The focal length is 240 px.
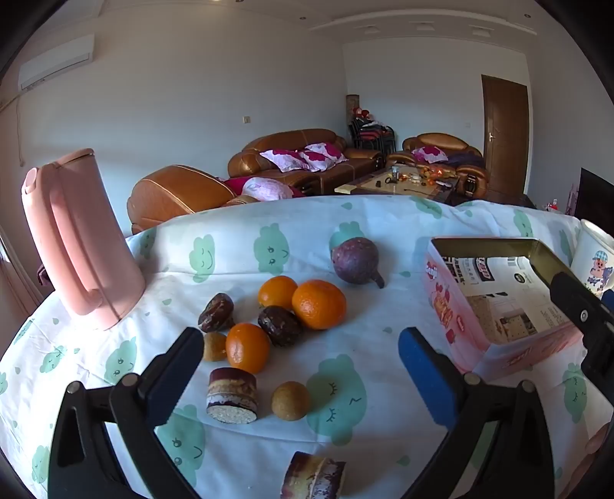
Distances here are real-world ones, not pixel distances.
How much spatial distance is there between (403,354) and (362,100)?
15.909 feet

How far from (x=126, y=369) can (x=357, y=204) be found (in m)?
0.32

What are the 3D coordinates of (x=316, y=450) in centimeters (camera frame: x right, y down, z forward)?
(1.0, 11.6, 11.2)

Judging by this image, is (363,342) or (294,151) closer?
(363,342)

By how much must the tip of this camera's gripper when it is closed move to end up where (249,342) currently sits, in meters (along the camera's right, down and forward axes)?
(-0.038, 0.024, 0.035)

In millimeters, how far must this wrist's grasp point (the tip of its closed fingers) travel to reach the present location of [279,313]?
58

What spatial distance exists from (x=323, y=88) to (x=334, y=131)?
2.667ft

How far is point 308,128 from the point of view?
3170mm

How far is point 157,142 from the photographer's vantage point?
1720 millimetres

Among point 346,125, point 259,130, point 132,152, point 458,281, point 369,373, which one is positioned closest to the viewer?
point 369,373

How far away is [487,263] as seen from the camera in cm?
22.8

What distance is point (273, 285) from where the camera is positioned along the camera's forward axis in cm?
21.3

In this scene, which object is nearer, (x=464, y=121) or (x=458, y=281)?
(x=458, y=281)

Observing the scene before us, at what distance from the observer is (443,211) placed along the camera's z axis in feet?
0.84

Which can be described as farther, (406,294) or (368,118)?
(368,118)

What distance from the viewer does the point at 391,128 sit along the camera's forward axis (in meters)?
3.53

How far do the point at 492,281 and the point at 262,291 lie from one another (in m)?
0.26

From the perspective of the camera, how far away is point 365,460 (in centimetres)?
10.1

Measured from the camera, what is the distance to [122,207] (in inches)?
65.70

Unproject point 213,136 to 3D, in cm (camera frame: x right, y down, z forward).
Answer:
(-93.4, -137.3, 216.6)

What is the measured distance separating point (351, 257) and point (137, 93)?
2468 mm

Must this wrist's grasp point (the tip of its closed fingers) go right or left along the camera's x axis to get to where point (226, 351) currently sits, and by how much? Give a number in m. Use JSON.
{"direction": "left", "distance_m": 0.056}

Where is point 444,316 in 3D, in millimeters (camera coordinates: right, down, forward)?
(127, 47, 174)

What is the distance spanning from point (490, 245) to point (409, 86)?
4.44 metres

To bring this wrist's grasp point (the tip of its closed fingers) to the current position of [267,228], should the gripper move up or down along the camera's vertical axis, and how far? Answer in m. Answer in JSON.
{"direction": "up", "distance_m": 0.076}

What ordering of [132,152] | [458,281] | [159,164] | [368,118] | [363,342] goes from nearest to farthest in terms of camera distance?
1. [363,342]
2. [458,281]
3. [132,152]
4. [159,164]
5. [368,118]

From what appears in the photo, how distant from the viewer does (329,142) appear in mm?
3134
